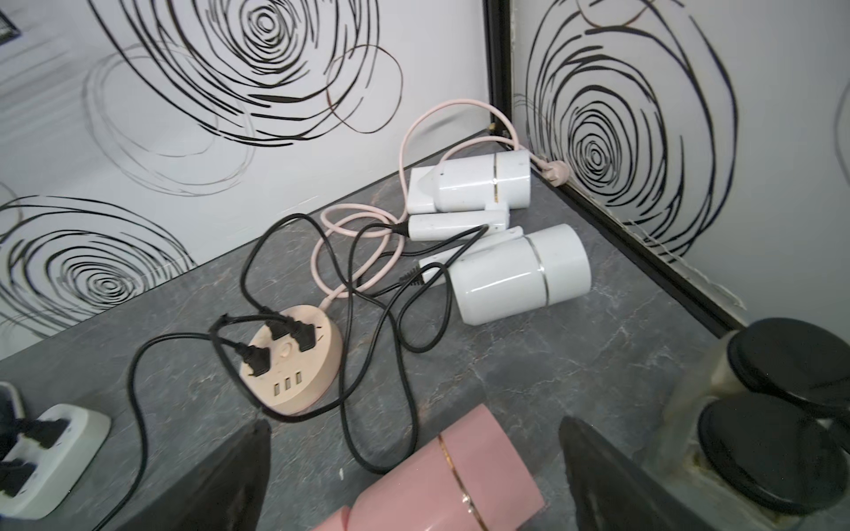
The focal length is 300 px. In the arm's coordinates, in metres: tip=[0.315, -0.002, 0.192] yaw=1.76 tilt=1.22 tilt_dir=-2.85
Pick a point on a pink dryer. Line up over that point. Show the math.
Pink dryer: at (450, 478)
Where the gripper would land: (466, 490)
Error right in the picture ≈ -0.009 m
Error up in the picture ≈ 0.006 m
Picture right, in the arm's axes = (cos(yaw), sin(yaw)) = (cos(1.76), sin(1.76)) = (-0.188, 0.982)
Picture up, in the arm's axes = (-sin(yaw), cos(yaw)) = (-0.982, -0.188)
Move = error right * picture right + error up * picture up = -0.009 * (-0.188, 0.982) + 0.006 * (-0.982, -0.188) = (-0.004, -0.010) m
Goal = tip + move = (0.315, -0.002) + (-0.004, -0.010) = (0.311, -0.012) m
Length of the move = sqrt((-0.004)^2 + (-0.010)^2) = 0.011 m
Lined up to begin with (within 0.02 m)? 0.011 < 0.02, so yes
